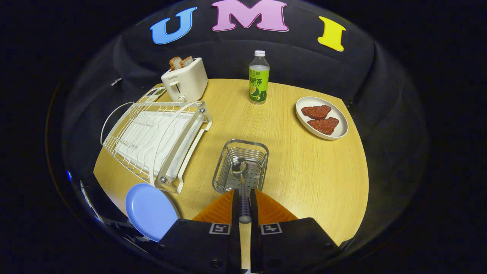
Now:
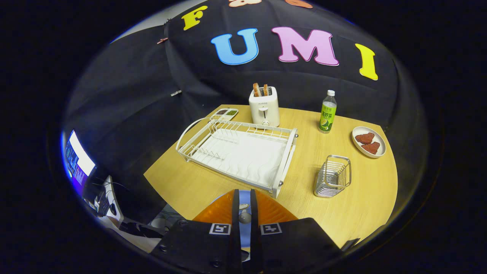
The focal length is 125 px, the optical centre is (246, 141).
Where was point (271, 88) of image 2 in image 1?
[195, 59]
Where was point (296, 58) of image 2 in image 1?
[233, 26]
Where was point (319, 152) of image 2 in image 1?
[241, 130]
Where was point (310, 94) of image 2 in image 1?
[247, 61]
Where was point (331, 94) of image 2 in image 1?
[259, 55]
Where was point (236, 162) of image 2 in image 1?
[146, 149]
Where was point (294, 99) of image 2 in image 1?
[230, 68]
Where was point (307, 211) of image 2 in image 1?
hidden
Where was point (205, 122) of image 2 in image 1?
[135, 107]
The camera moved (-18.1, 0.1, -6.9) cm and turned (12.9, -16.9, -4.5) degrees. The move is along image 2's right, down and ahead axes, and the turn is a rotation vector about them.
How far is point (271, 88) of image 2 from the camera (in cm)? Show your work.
Same point in image 1: (195, 59)
Lens distortion: too large to triangulate
Depth ≈ 58.3 cm
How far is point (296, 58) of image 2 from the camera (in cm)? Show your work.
Same point in image 1: (233, 26)
Lens distortion: too large to triangulate
Depth ≈ 48.5 cm
